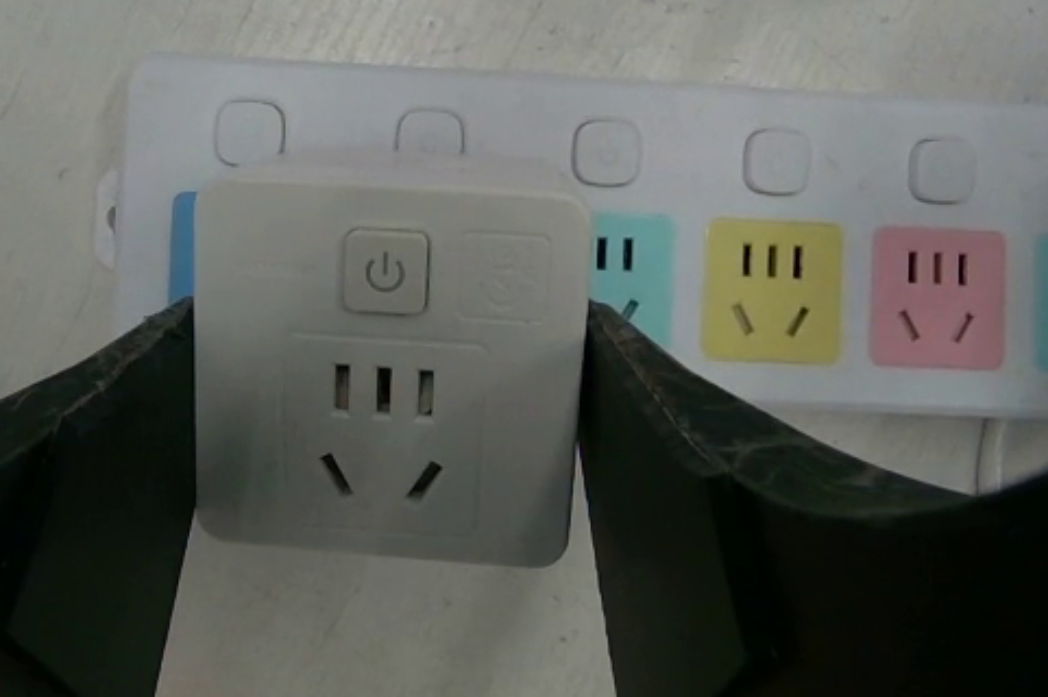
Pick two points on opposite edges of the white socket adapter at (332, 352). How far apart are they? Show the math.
Actual size ≈ 5.7 cm
Edges: (197, 345), (580, 365)
Size in the image = sqrt((580 - 197)^2 + (365 - 345)^2) = 384 px
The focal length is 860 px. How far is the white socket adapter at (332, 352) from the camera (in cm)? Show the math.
Distance from the camera = focal length * actual size / size in the image = 860 * 5.7 / 384 = 12.8 cm
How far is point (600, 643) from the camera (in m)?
0.238
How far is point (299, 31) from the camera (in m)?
0.229
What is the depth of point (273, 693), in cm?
23.2
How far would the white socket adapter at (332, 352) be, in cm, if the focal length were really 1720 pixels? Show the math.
Distance from the camera = focal length * actual size / size in the image = 1720 * 5.7 / 384 = 25.5 cm
